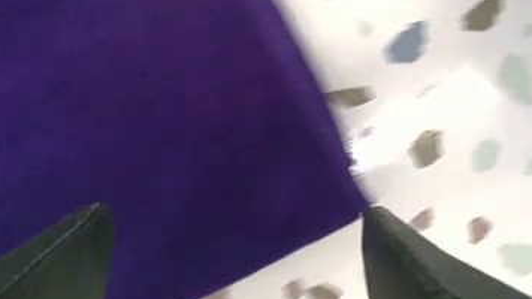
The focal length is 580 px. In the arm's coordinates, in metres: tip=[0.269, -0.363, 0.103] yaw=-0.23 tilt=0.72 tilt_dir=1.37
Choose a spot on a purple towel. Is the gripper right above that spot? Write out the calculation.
Purple towel: at (112, 63)
Spot straight below the gripper: (247, 161)
Error right in the image ≈ -0.050 m
Error up in the image ≈ 0.038 m
Image right, in the arm's axes = (cos(yaw), sin(yaw)) = (cos(-0.23), sin(-0.23)) = (0.974, -0.228)
Image up, in the arm's axes = (-sin(yaw), cos(yaw)) = (0.228, 0.974)
Move = error right · image right + error up · image up = -0.050 · (0.974, -0.228) + 0.038 · (0.228, 0.974) = (-0.040, 0.048) m
New position = tip + move = (0.269, -0.363) + (-0.040, 0.048) = (0.229, -0.315) m
Length of the move = √((-0.040)² + 0.048²) = 0.062 m
Lined up (within 0.02 m)? 0.062 ≥ 0.02, so no
